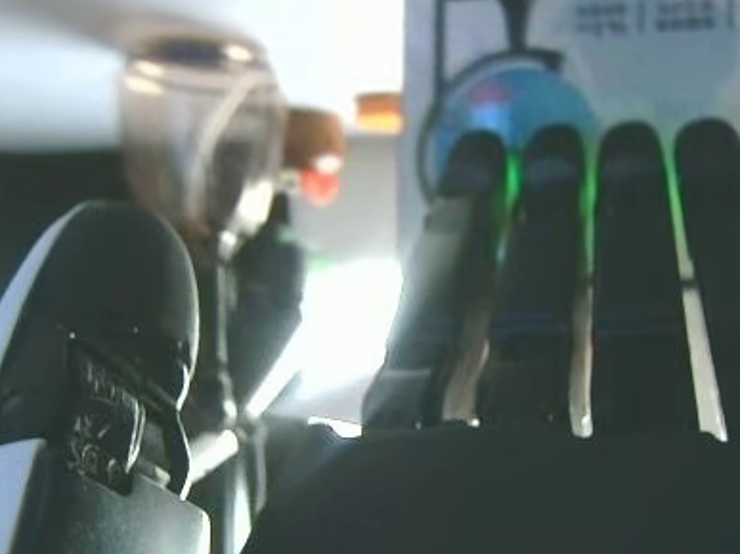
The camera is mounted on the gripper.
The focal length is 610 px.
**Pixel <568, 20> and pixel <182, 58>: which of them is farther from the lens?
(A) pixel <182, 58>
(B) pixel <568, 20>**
A

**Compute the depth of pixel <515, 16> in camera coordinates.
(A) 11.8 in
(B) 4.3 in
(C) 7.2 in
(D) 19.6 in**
C

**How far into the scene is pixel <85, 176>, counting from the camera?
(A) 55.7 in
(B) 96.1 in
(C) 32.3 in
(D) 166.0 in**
C

